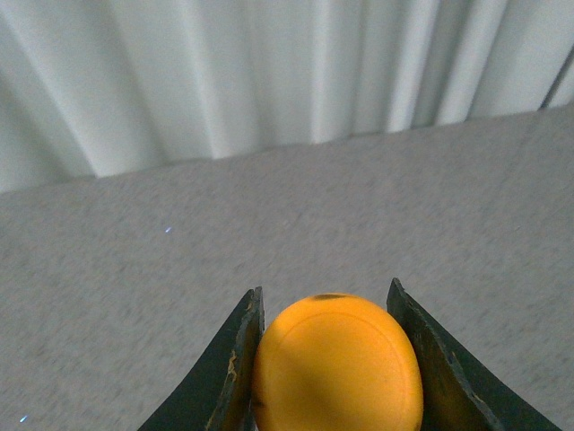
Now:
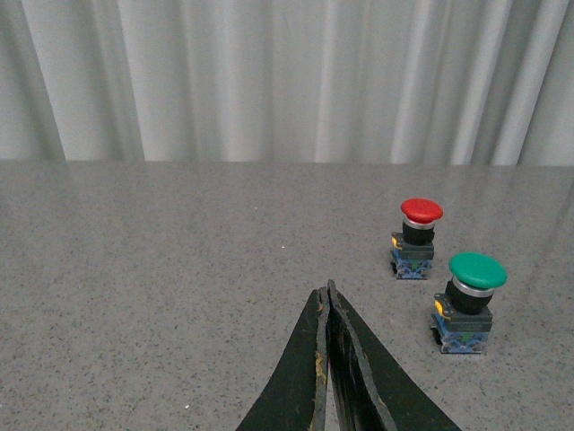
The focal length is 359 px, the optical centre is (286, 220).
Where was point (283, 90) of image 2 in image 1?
[138, 61]
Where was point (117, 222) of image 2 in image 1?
out of view
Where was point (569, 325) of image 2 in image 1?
out of view
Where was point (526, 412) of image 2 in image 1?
out of view
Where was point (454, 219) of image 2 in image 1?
[389, 253]
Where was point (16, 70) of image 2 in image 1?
out of view
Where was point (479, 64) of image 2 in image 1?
out of view
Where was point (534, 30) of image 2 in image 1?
out of view
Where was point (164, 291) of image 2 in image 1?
out of view
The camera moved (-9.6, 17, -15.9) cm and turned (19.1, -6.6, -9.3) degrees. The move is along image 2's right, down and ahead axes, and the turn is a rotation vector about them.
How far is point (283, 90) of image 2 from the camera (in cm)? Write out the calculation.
In image 1: (138, 61)
Lens distortion: small
Without the rotation = (138, 61) rotated by (-19.1, 6.6, 9.3) degrees = (210, 177)
Shift in y = 177 − 90 = 87 px
Pixels from centre = 177 − 220 = -43 px
Depth = (focal length × move down − pixels from centre × move ahead) / shift = (359 × 17 − (-43) × (-15.9)) / 87 = (6103 − 683.7) / 87 = 5419.3 / 87 = 62.3 cm
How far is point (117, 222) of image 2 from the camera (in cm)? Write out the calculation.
In image 1: out of view, so can't triangulate
Depth by eye ≈ 46.3 cm
